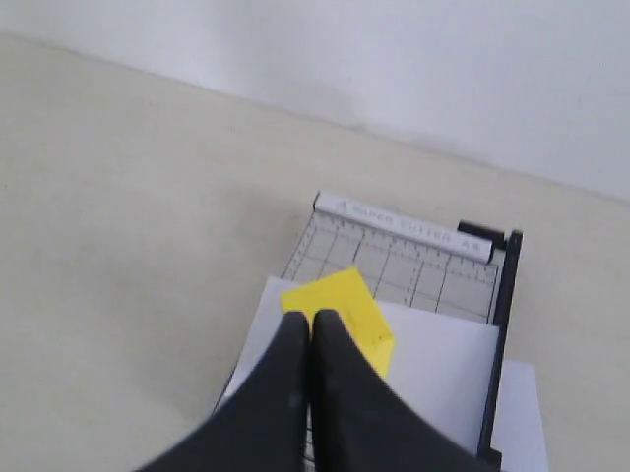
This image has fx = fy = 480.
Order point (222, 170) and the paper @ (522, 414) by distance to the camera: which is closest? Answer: The paper @ (522, 414)
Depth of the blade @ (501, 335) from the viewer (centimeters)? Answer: 37.3 cm
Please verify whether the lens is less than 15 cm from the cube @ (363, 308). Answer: No
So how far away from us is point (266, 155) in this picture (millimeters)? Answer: 572 mm
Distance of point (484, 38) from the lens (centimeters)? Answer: 44.1 cm
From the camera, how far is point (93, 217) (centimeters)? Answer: 52.2 cm
